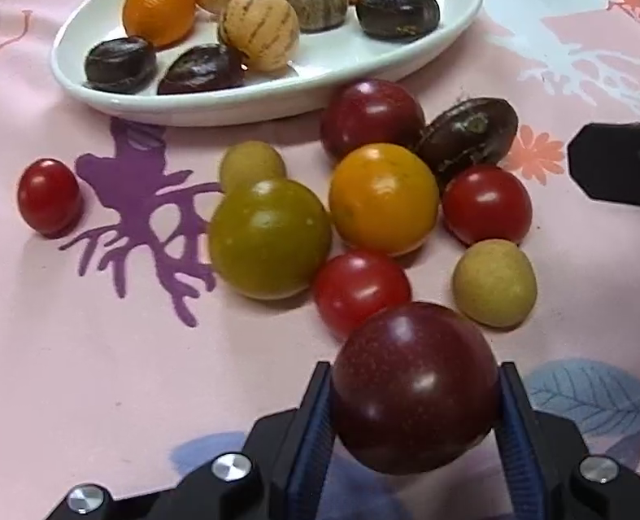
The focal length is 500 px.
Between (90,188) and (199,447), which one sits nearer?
(199,447)

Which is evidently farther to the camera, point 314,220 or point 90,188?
point 90,188

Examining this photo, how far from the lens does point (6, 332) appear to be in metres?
0.169

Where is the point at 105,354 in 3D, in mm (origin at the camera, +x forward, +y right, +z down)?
(162, -76, 33)

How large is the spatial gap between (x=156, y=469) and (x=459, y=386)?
97mm

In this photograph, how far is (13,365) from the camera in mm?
161

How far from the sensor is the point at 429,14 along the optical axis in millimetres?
237

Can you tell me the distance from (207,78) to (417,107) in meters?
0.093

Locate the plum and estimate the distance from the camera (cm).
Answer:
(414, 386), 9.5 cm

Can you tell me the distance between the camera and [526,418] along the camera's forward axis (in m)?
0.087

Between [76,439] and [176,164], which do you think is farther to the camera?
[176,164]

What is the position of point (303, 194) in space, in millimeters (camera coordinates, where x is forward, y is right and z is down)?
(153, -5, -20)

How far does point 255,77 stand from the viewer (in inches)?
9.45

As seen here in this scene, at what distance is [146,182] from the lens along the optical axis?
0.208m

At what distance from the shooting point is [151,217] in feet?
0.644

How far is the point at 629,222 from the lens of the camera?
17.3 cm

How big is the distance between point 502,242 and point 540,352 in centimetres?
3.8

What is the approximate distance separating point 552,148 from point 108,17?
28.6 cm
